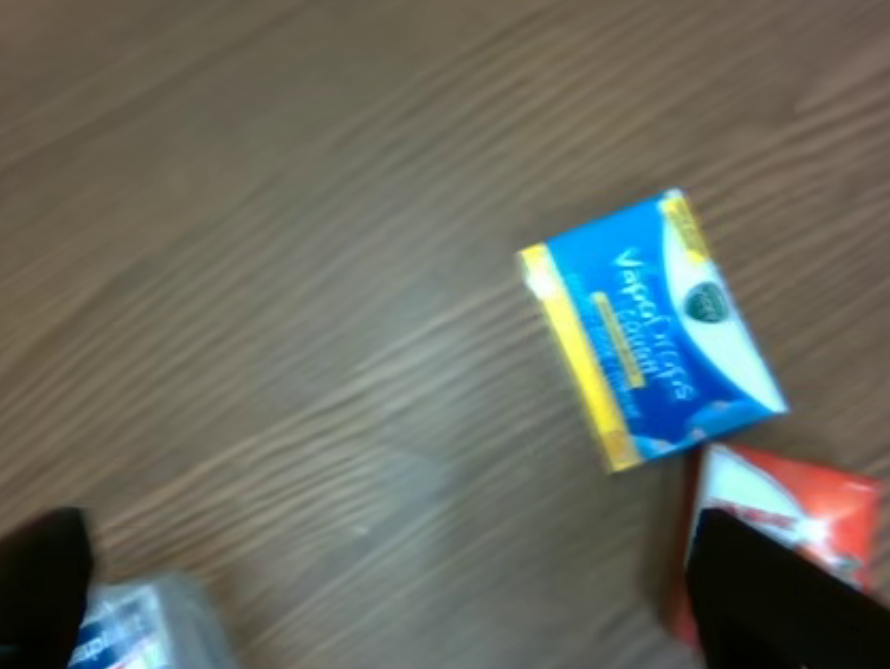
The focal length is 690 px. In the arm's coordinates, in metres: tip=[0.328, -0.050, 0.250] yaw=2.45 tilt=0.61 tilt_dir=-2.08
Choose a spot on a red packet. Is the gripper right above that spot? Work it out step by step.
Red packet: pixel (808, 501)
Going straight down, the gripper lands at: (448, 450)
Offset right in the picture: about 0.154 m
Offset up in the picture: about -0.019 m
Picture right, in the arm's axes = (cos(yaw), sin(yaw)) = (cos(2.45), sin(2.45)) = (-0.770, 0.638)
Picture up, in the arm's axes = (-sin(yaw), cos(yaw)) = (-0.638, -0.770)
Move = offset right * picture right + offset up * picture up = 0.154 * (-0.770, 0.638) + (-0.019) * (-0.638, -0.770) = (-0.106, 0.113) m
Target = tip + move = (0.328, -0.050) + (-0.106, 0.113) = (0.222, 0.063) m
Length of the move = sqrt((-0.106)^2 + 0.113^2) = 0.155 m
Lined up (within 0.02 m)? 0.155 >= 0.02, so no
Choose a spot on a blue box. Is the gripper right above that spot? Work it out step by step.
Blue box: pixel (676, 384)
Going straight down, the gripper lands at: (448, 450)
Offset right in the picture: about 0.105 m
Offset up in the picture: about 0.032 m
Picture right, in the arm's axes = (cos(yaw), sin(yaw)) = (cos(2.45), sin(2.45)) = (-0.770, 0.638)
Picture up, in the arm's axes = (-sin(yaw), cos(yaw)) = (-0.638, -0.770)
Move = offset right * picture right + offset up * picture up = 0.105 * (-0.770, 0.638) + 0.032 * (-0.638, -0.770) = (-0.101, 0.042) m
Target = tip + move = (0.328, -0.050) + (-0.101, 0.042) = (0.227, -0.008) m
Length of the move = sqrt((-0.101)^2 + 0.042^2) = 0.109 m
Lined up (within 0.02 m)? 0.109 >= 0.02, so no
